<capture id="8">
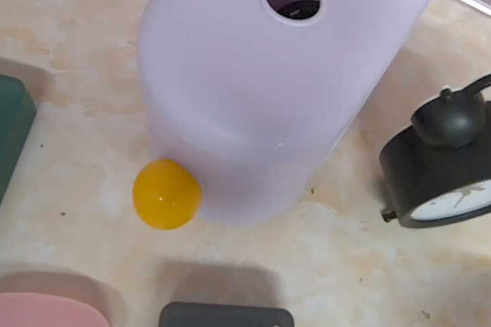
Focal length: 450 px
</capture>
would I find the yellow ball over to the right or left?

Left

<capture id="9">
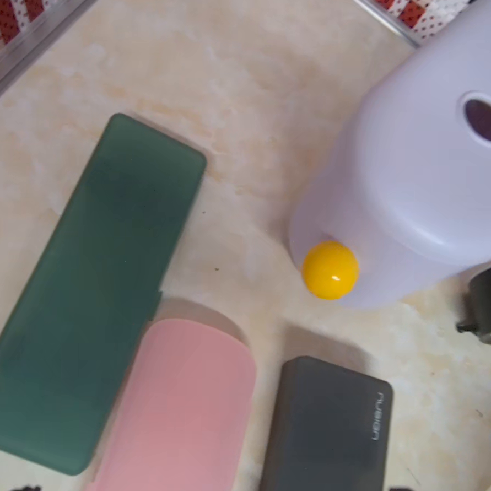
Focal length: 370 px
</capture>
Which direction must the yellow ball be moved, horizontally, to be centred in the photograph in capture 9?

Left

